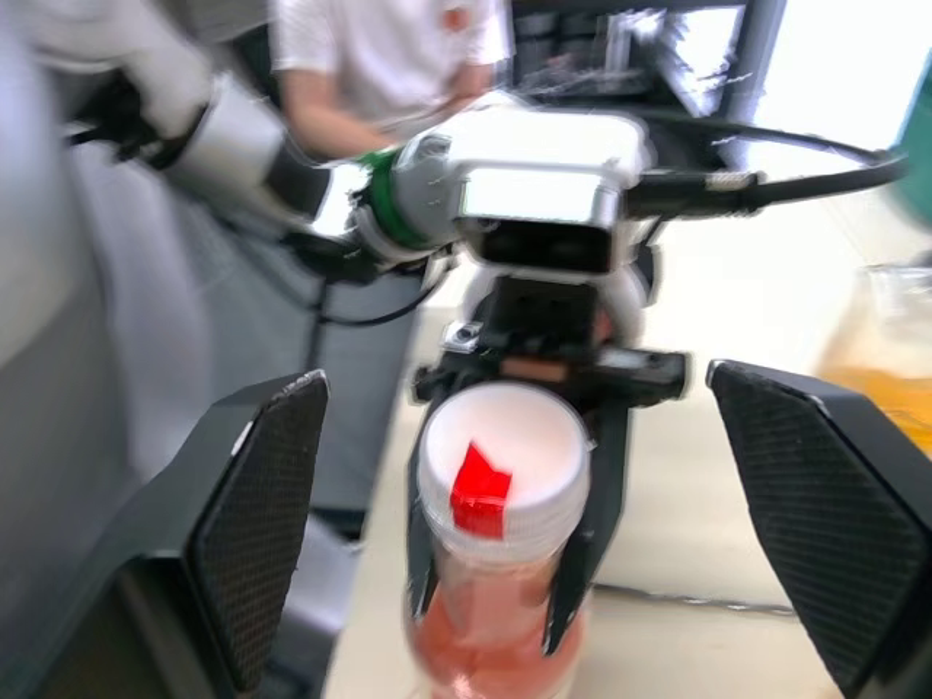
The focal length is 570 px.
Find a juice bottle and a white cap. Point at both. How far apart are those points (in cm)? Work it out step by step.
Juice bottle: pixel (503, 472), depth ≈ 12.0 cm
White cap: pixel (529, 436), depth ≈ 12.8 cm
Difference in the image plane ≈ 0.9 cm
Depth difference = 12.8 - 12.0 = 0.8 cm
Distance = √(difference in the image plane² + depth difference²) = √(0.9² + 0.8²) = 1.2 cm
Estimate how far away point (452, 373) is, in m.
0.186
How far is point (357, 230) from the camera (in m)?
0.324
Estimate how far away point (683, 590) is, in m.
0.284
